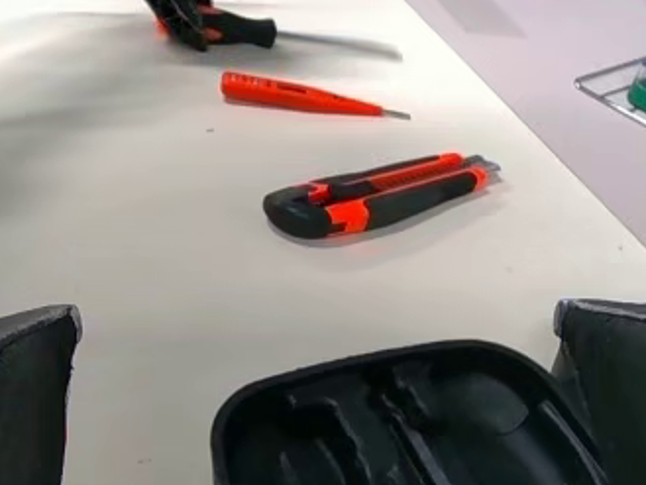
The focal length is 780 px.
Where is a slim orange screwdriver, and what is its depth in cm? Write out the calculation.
Position in the image: (248, 89)
Opposite edges: (220, 83), (409, 119)
Size in the image = sqrt((409 - 220)^2 + (119 - 83)^2) = 192 px
Actual size: about 12.8 cm
Depth = focal length * actual size / size in the image = 780 * 12.8 / 192 = 52.0 cm
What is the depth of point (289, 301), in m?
0.36
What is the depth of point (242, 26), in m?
0.55
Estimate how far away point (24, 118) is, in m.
0.46
